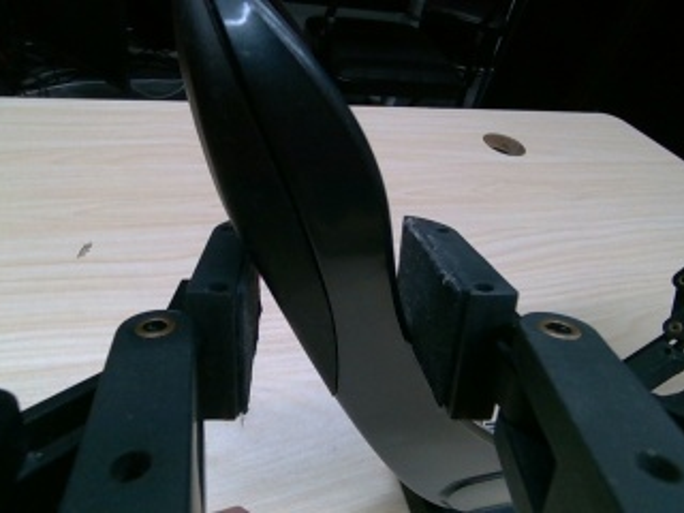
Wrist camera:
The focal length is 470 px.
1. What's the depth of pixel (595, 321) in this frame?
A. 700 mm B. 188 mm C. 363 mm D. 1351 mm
C. 363 mm
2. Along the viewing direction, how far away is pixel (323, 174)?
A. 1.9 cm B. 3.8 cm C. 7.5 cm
C. 7.5 cm
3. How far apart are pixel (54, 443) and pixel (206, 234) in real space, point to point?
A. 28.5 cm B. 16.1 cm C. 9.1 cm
A. 28.5 cm
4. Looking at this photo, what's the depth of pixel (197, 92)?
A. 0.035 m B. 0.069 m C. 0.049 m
B. 0.069 m
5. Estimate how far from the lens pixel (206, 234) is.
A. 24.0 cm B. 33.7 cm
B. 33.7 cm
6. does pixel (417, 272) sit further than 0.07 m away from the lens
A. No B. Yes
B. Yes
